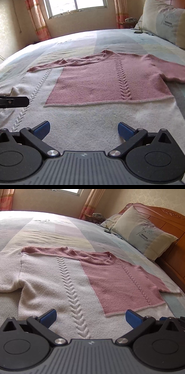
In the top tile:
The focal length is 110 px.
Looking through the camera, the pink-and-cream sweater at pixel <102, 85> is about 24 cm away.
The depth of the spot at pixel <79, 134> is 15 cm.
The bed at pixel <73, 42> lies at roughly 69 cm from the camera.
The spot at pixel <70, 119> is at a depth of 18 cm.
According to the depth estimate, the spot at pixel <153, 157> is 5 cm from the camera.
